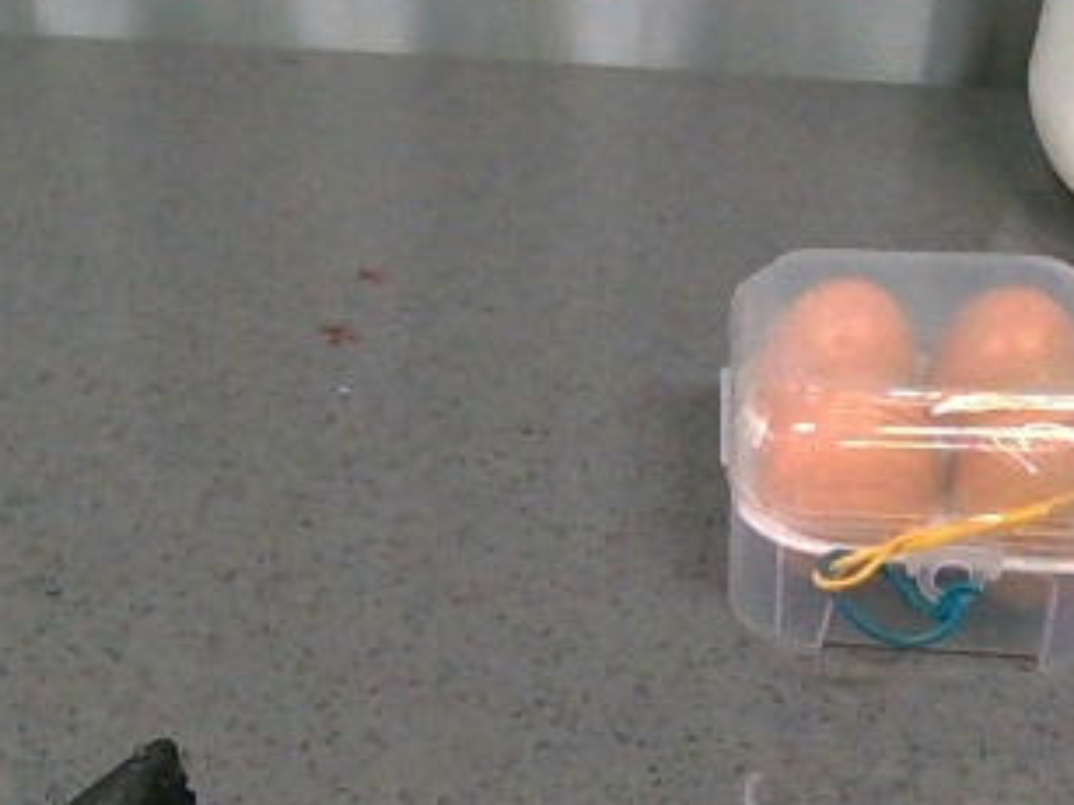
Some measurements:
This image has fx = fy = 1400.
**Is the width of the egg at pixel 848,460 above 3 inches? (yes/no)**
no

